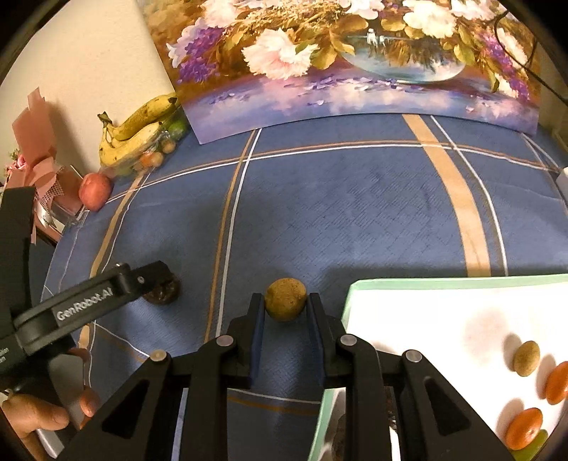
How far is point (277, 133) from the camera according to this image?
0.244 meters

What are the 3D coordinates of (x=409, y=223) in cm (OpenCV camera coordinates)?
(9.5, -1.5, 14.3)

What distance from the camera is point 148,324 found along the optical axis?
169mm

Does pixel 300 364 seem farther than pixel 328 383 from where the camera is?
Yes

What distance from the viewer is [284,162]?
212mm

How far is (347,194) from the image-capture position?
0.172 meters

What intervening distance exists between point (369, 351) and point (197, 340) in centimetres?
13.5

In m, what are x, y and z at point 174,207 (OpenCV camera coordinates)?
(-0.126, -0.041, 0.229)

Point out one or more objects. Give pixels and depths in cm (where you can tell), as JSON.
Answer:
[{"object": "pink wrapped gift", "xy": [39, 170]}, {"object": "round yellow-brown fruit", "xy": [285, 299], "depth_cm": 11.0}, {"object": "white tray", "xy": [426, 283], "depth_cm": 10.3}, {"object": "dark fruit", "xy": [166, 294], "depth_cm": 15.7}]

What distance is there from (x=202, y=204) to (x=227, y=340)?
6.87 inches

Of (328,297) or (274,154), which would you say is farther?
(274,154)

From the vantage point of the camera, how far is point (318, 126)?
0.232 metres

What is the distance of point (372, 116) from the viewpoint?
0.722 ft

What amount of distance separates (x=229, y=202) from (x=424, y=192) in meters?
0.178

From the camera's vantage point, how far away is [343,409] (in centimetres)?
10.1

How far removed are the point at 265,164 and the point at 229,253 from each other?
0.338 feet

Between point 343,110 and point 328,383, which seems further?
point 343,110

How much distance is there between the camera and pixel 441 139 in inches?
6.85
